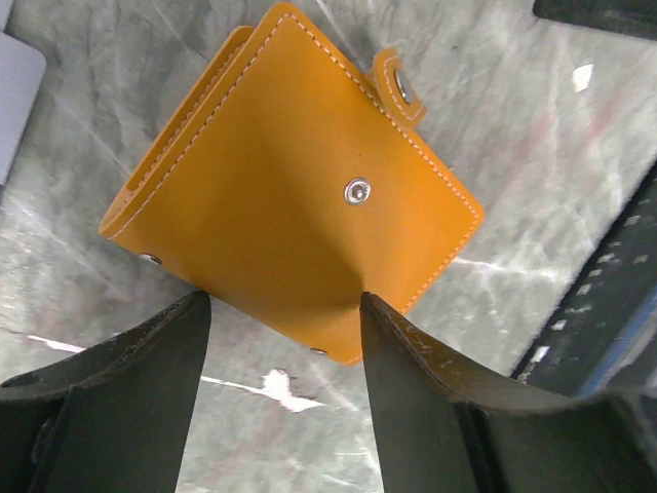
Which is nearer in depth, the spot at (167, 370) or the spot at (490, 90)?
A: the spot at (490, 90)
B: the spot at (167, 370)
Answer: B: the spot at (167, 370)
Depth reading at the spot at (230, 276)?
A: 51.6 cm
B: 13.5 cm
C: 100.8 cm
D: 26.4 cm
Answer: B: 13.5 cm
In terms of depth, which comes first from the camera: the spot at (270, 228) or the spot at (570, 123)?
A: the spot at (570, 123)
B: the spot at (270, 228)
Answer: B: the spot at (270, 228)
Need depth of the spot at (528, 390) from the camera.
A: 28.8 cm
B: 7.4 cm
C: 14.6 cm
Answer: B: 7.4 cm
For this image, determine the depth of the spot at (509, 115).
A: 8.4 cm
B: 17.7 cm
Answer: B: 17.7 cm
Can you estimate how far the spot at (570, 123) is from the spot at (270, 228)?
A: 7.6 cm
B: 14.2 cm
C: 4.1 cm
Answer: B: 14.2 cm
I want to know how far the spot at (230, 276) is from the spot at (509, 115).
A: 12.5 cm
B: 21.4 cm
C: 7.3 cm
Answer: A: 12.5 cm
